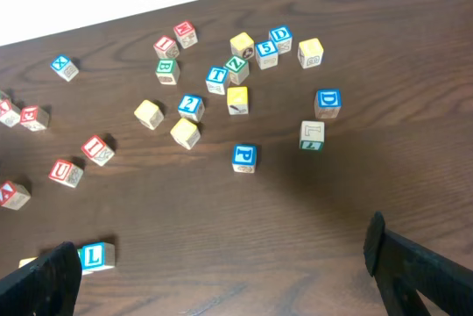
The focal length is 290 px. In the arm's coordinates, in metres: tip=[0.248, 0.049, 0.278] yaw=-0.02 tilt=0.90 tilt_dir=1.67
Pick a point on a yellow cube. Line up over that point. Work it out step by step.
Yellow cube: pixel (310, 48)
Spot straight below the gripper: (254, 287)
Offset right in the image ~ 0.107 m
Offset up in the image ~ 0.338 m
Image right, in the arm's axes = (cos(yaw), sin(yaw)) = (cos(-0.02), sin(-0.02)) = (1.000, -0.020)
Image up, in the arm's axes = (-sin(yaw), cos(yaw)) = (0.020, 1.000)
Move = offset right * image right + offset up * image up = 0.107 * (1.000, -0.020) + 0.338 * (0.020, 1.000) = (0.114, 0.336) m
Goal = tip + move = (0.248, 0.049) + (0.114, 0.336) = (0.362, 0.385) m
Distance to move = sqrt(0.114**2 + 0.336**2) = 0.355 m
Already lined up (within 0.02 m)? 0.355 >= 0.02, so no
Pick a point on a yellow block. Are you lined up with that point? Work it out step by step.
Yellow block: pixel (242, 40)
Spot straight below the gripper: (254, 287)
Offset right in the image ~ 0.002 m
Offset up in the image ~ 0.370 m
Image right, in the arm's axes = (cos(yaw), sin(yaw)) = (cos(-0.02), sin(-0.02)) = (1.000, -0.020)
Image up, in the arm's axes = (-sin(yaw), cos(yaw)) = (0.020, 1.000)
Move = offset right * image right + offset up * image up = 0.002 * (1.000, -0.020) + 0.370 * (0.020, 1.000) = (0.009, 0.370) m
Goal = tip + move = (0.248, 0.049) + (0.009, 0.370) = (0.257, 0.419) m
Distance to move = sqrt(0.009**2 + 0.370**2) = 0.370 m
Lined up (within 0.02 m)? 0.370 >= 0.02, so no
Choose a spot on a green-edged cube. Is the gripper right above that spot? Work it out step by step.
Green-edged cube: pixel (168, 71)
Spot straight below the gripper: (254, 287)
Offset right in the image ~ -0.121 m
Offset up in the image ~ 0.323 m
Image right, in the arm's axes = (cos(yaw), sin(yaw)) = (cos(-0.02), sin(-0.02)) = (1.000, -0.020)
Image up, in the arm's axes = (-sin(yaw), cos(yaw)) = (0.020, 1.000)
Move = offset right * image right + offset up * image up = -0.121 * (1.000, -0.020) + 0.323 * (0.020, 1.000) = (-0.115, 0.325) m
Goal = tip + move = (0.248, 0.049) + (-0.115, 0.325) = (0.133, 0.374) m
Distance to move = sqrt((-0.115)**2 + 0.325**2) = 0.345 m
Lined up (within 0.02 m)? 0.345 >= 0.02, so no
